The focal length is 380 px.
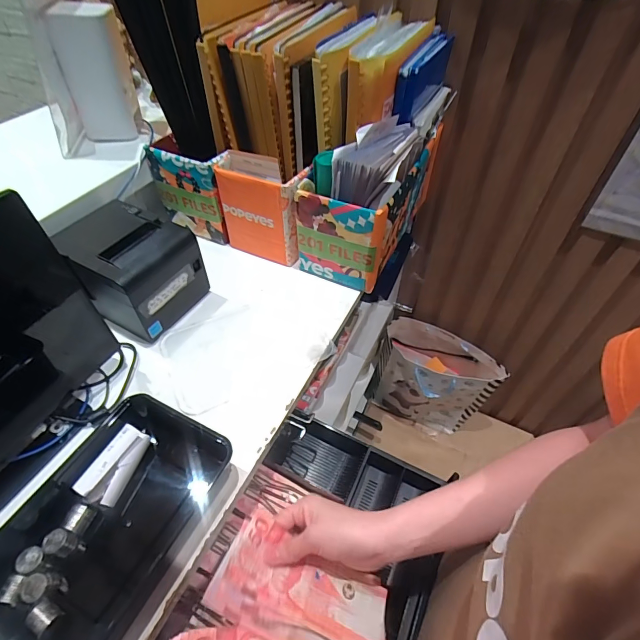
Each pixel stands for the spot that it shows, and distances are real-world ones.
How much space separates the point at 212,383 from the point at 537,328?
0.819 meters

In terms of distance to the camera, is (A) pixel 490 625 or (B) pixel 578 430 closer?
(A) pixel 490 625

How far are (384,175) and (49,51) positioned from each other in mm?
523

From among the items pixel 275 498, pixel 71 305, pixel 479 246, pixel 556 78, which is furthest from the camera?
pixel 479 246

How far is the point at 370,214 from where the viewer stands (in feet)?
1.765

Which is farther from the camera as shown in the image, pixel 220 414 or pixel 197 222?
pixel 197 222

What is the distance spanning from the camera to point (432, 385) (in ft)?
3.363

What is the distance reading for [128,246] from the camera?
1.706 feet

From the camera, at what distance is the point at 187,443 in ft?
1.526

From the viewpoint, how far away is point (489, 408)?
1.227 metres

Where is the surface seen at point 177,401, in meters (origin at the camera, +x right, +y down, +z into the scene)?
(-0.189, 0.108, 0.509)

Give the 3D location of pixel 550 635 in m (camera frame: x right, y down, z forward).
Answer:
(0.094, 0.128, 0.156)

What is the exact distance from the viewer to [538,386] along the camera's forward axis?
3.506 ft

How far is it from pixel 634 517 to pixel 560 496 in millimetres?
42

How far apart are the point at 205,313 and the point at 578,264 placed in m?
0.765

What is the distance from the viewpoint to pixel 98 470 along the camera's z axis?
410 mm

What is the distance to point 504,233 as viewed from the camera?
890 mm

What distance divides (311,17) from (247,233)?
12.91 inches

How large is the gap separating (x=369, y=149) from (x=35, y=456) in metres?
0.567

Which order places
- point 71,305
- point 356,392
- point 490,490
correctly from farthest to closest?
point 356,392 → point 71,305 → point 490,490

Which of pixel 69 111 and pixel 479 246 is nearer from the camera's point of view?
pixel 69 111

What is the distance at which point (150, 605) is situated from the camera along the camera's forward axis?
1.215 ft

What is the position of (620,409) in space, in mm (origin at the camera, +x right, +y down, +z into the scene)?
(234, 70, 300)
